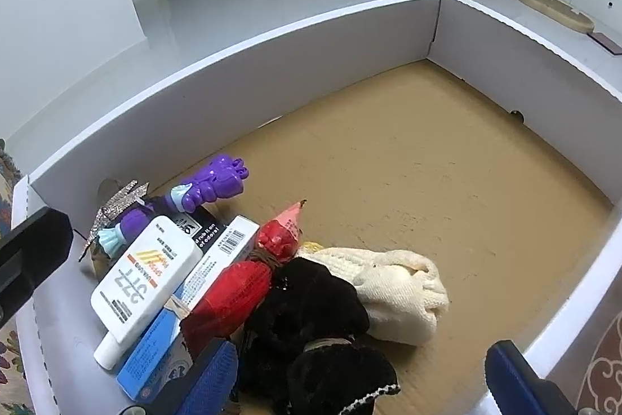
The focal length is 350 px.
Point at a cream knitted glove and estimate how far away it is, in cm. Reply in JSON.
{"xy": [401, 292], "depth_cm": 17.5}
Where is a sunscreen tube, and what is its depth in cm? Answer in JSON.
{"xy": [160, 259], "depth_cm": 18.9}
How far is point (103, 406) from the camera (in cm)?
14.3
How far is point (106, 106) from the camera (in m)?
1.112
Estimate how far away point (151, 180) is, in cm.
26.2
